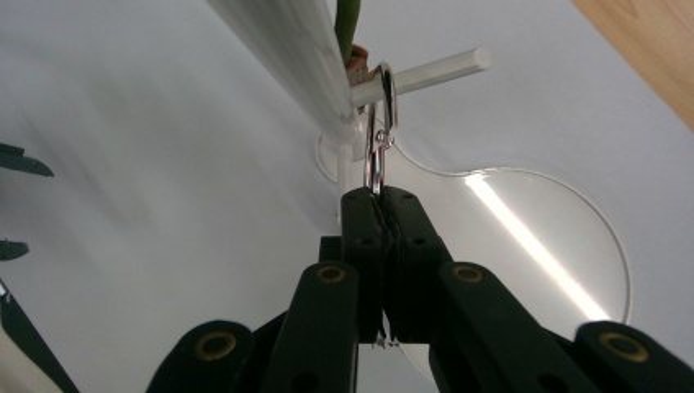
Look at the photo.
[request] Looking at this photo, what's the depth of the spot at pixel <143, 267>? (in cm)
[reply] Approximately 29.7 centimeters
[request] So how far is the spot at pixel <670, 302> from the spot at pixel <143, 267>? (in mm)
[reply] Approximately 402 millimeters
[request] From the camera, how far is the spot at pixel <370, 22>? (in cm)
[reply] Approximately 27.7 centimeters
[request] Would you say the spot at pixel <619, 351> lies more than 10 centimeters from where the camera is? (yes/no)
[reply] No
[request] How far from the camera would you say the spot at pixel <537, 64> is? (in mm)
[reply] Approximately 262 millimeters
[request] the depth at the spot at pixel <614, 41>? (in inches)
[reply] Approximately 10.9 inches
